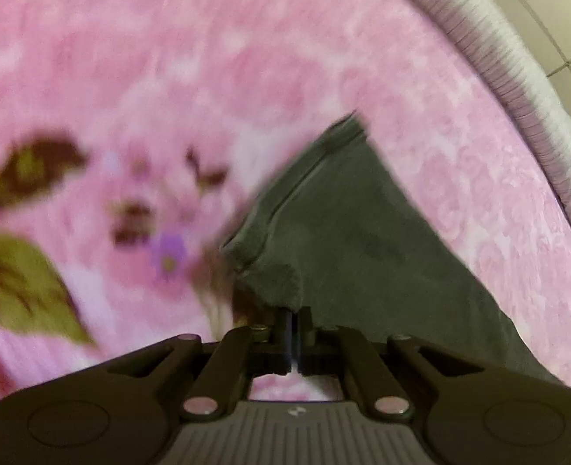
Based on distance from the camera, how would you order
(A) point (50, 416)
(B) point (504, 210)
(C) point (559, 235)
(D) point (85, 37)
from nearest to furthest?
(A) point (50, 416) → (D) point (85, 37) → (B) point (504, 210) → (C) point (559, 235)

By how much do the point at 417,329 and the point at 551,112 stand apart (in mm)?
705

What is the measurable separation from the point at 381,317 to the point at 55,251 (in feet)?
0.66

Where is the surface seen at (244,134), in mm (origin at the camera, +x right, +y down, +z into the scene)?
(-27, -65, 209)

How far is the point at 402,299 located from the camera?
8.92 inches

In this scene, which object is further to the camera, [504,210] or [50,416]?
[504,210]

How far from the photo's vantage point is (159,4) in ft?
0.68

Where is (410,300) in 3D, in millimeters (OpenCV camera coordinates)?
(94, 51, 230)

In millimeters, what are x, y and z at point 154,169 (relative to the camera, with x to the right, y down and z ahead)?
(-72, -35, 168)

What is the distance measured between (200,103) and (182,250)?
10.0 centimetres

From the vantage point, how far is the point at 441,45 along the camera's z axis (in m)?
0.51

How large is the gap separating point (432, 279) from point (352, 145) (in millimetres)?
126

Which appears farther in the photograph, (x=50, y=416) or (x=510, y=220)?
(x=510, y=220)

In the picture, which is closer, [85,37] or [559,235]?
[85,37]

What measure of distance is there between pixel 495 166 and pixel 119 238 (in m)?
0.52

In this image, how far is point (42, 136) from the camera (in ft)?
0.45

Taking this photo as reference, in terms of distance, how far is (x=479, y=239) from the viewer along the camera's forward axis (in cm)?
33.9

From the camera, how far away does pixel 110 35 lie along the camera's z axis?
0.575 ft

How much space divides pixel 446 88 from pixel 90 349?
544mm

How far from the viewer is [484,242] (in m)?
0.34

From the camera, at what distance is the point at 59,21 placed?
15.4 centimetres

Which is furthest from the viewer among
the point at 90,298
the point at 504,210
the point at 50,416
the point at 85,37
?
the point at 504,210

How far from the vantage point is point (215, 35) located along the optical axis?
227 mm
